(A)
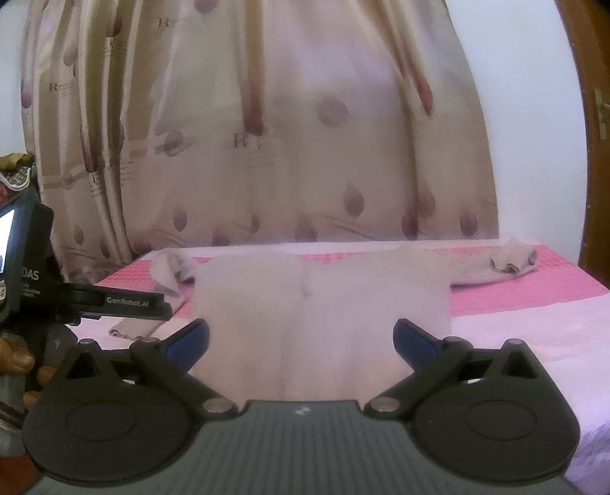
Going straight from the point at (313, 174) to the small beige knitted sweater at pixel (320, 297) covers 396 mm.
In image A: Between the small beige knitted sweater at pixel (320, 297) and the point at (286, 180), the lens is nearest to the small beige knitted sweater at pixel (320, 297).
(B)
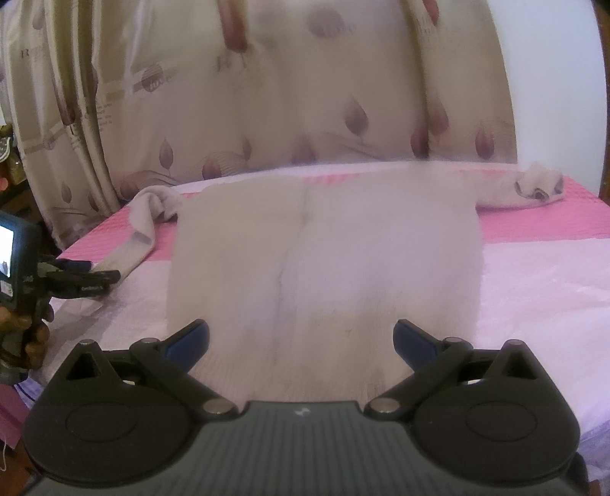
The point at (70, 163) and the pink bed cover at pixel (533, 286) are 1209 mm apart.
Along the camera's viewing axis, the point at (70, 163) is 710 mm out.
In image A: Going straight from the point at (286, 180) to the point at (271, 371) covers 526 mm.
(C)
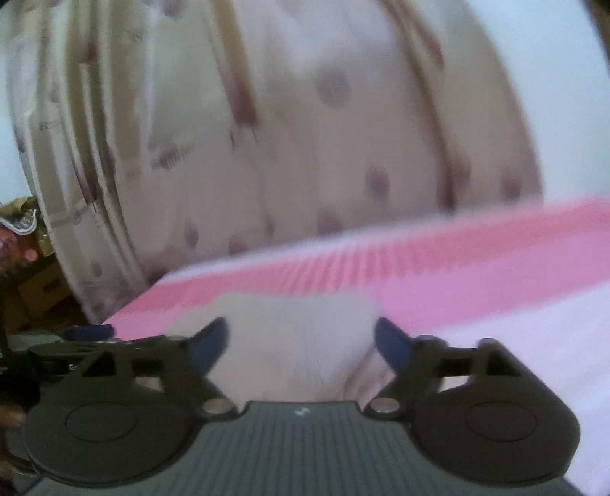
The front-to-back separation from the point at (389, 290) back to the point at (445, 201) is 188 mm.
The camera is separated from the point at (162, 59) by 563 mm.
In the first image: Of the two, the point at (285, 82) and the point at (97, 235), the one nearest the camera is the point at (285, 82).
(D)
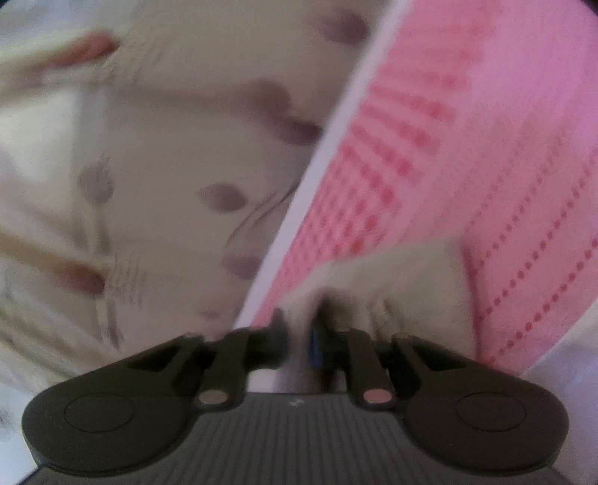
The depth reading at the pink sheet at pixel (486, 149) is 135 mm.
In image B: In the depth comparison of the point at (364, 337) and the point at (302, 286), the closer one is the point at (364, 337).
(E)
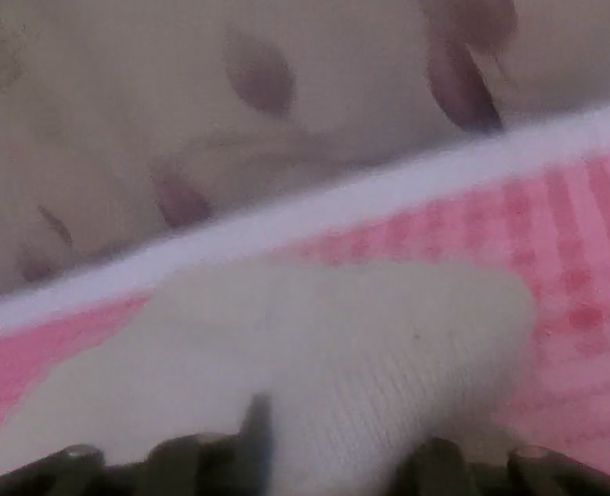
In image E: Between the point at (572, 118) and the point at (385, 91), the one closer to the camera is the point at (572, 118).
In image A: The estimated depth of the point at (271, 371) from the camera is 287 mm.
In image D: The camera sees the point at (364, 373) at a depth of 65 mm.
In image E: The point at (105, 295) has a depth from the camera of 515 mm.
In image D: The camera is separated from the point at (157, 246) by 458 mm.
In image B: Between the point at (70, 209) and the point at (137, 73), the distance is 611 mm.
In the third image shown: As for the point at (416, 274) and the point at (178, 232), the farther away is the point at (178, 232).
